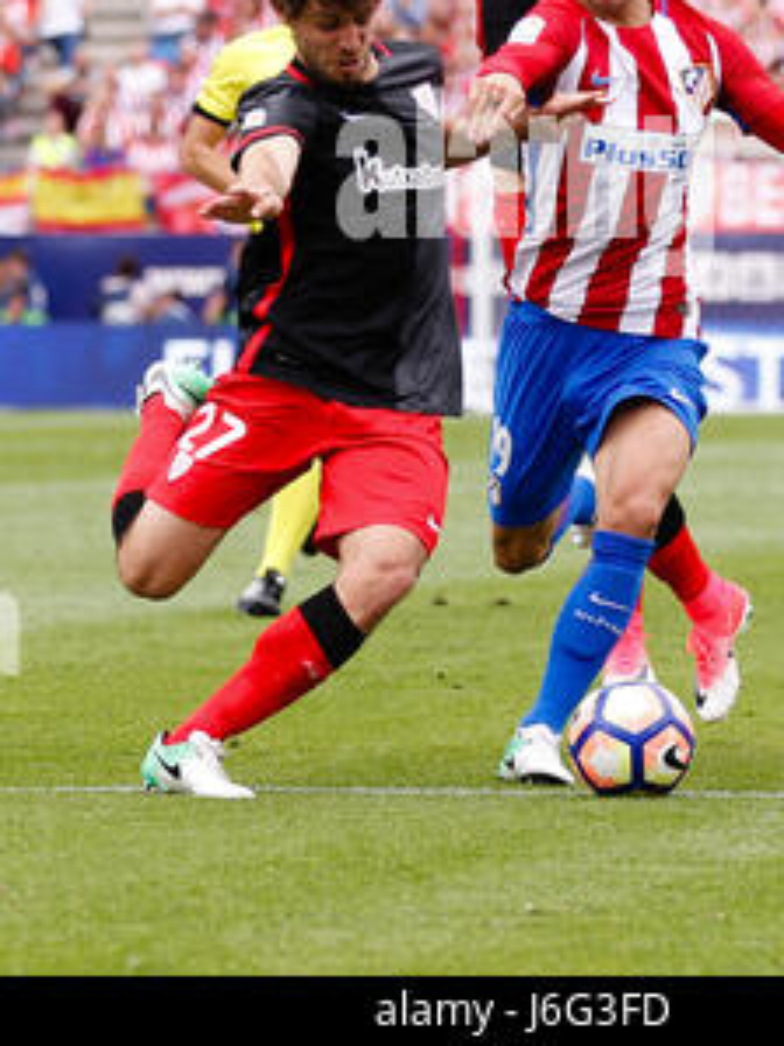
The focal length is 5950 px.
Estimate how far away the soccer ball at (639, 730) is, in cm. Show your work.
Endpoints: (566, 741), (696, 741)
Real span ≈ 31.3 cm
Span in the image = 696 - 566 = 130 px
Depth = focal length * real span / span in the image = 5950 * 31.3 / 130 = 1432.6 cm
